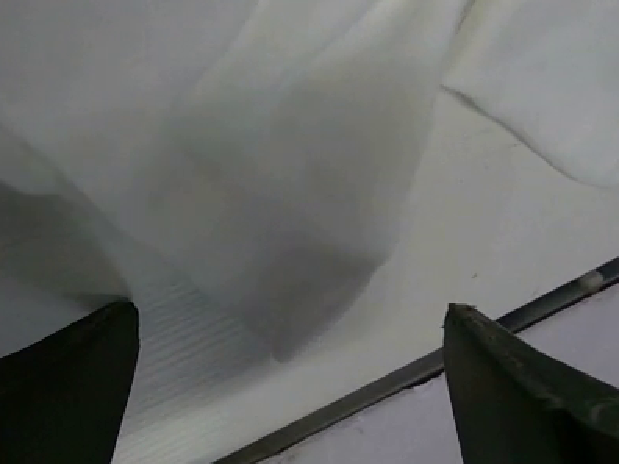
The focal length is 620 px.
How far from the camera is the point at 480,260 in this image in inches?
8.33

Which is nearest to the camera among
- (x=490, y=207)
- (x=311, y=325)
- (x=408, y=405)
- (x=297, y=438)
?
(x=311, y=325)

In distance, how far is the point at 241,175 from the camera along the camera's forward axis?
130mm

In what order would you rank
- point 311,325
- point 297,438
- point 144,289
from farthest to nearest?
1. point 297,438
2. point 311,325
3. point 144,289

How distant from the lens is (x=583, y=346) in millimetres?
302

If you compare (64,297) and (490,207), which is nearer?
(64,297)

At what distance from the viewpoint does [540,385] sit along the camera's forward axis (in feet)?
0.299

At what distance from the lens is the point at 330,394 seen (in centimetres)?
22.1

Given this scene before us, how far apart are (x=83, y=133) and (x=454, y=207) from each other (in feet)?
0.371

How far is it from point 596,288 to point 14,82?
0.813ft

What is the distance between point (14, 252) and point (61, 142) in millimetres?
29

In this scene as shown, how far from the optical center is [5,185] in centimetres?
11.3

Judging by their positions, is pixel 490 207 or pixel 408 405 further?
pixel 408 405

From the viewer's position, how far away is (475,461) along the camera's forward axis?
117 millimetres

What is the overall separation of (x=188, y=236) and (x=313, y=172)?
0.031 meters

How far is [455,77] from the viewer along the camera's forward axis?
14.3cm

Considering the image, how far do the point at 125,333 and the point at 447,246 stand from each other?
10.5cm

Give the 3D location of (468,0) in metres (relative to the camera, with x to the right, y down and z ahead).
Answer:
(0.033, -0.048, 0.127)

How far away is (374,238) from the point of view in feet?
0.513

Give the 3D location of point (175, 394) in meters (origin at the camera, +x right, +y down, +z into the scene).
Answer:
(-0.039, 0.047, 0.177)

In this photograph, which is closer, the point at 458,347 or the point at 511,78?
the point at 458,347

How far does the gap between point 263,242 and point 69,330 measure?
0.047 metres

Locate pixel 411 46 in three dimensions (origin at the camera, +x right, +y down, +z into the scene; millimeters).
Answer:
(21, -38, 128)
